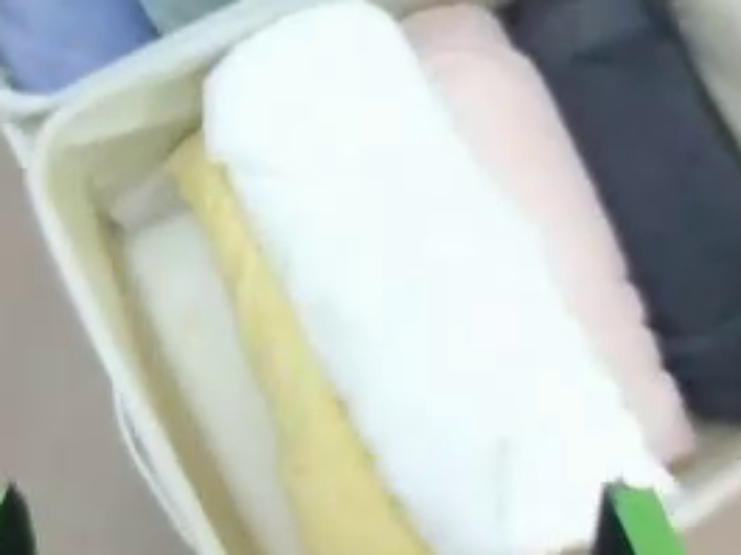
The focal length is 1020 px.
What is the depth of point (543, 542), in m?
0.30
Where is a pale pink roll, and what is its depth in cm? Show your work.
Position in the image: (495, 93)
Edge pixels: (443, 7), (692, 436)
Size in pixels = √((692 - 443)² + (436 - 7)²) = 496 px
True size ≈ 20.6 cm
Depth = focal length · true size / size in pixels = 1020 · 20.6 / 496 = 42.4 cm
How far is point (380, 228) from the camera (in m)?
0.33
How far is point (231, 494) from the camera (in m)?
0.43
